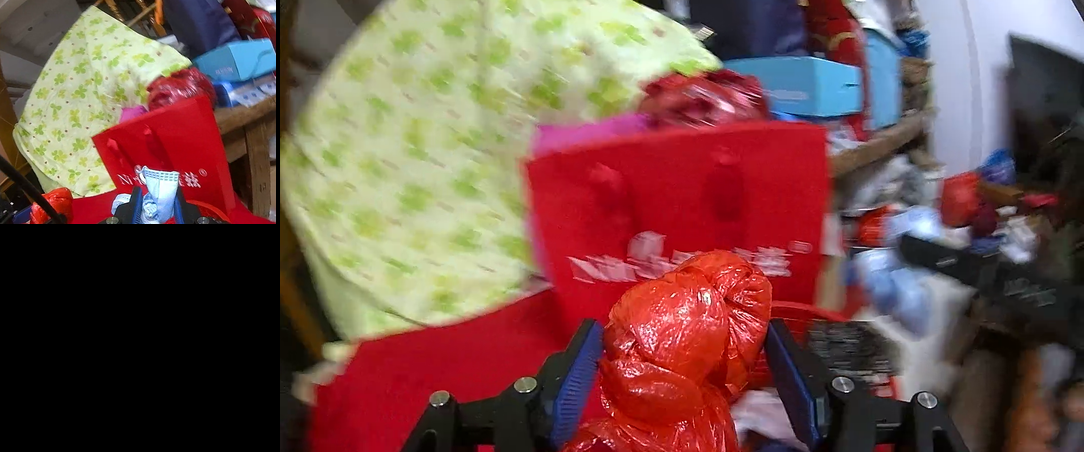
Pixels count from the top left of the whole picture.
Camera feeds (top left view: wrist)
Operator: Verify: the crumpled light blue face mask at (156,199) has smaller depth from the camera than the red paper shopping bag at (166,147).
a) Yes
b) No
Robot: a
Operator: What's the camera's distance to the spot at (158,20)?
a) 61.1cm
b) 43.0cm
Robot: a
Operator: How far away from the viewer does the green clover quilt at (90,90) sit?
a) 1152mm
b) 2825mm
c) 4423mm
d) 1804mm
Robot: a
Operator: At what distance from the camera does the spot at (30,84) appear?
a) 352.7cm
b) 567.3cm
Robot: a
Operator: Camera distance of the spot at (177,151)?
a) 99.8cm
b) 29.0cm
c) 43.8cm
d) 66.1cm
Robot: b
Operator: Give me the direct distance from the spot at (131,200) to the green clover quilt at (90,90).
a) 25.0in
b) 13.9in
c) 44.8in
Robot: c
